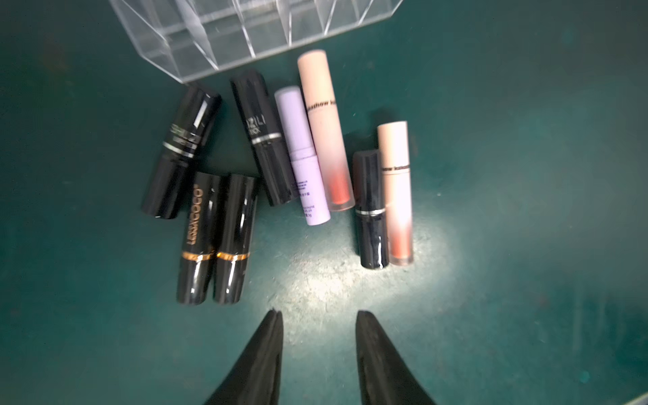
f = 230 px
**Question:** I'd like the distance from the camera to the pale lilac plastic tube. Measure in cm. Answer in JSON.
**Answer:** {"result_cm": 14}

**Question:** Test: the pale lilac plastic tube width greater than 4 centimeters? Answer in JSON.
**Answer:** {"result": false}

